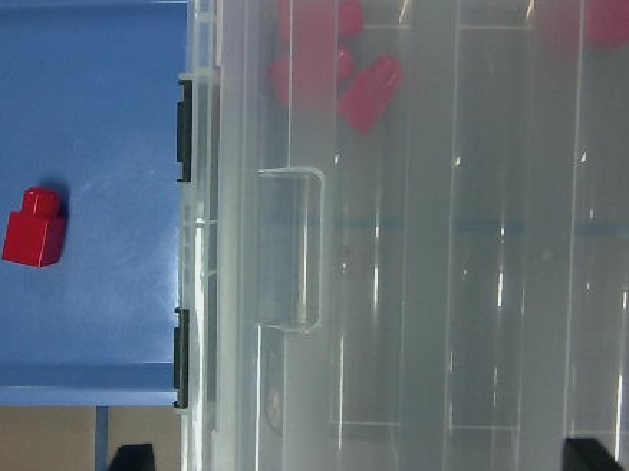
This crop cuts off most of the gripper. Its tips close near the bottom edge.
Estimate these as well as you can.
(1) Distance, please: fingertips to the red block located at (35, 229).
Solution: Around 40 cm
